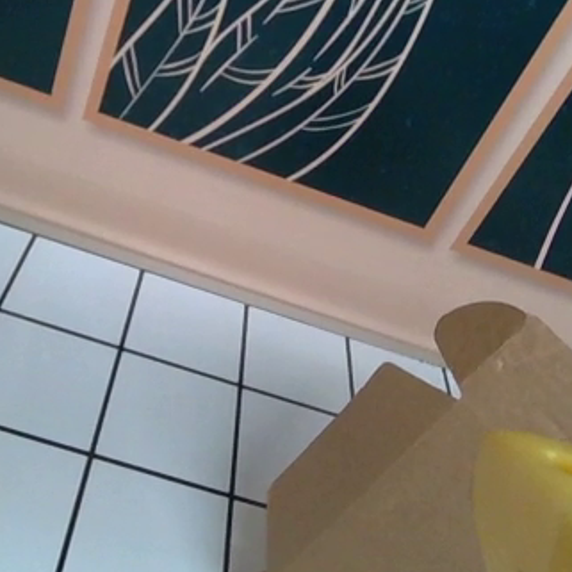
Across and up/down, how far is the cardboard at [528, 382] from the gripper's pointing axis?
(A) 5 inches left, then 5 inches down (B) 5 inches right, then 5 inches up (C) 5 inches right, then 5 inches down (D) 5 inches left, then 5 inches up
C
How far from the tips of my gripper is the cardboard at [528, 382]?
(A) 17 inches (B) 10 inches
B
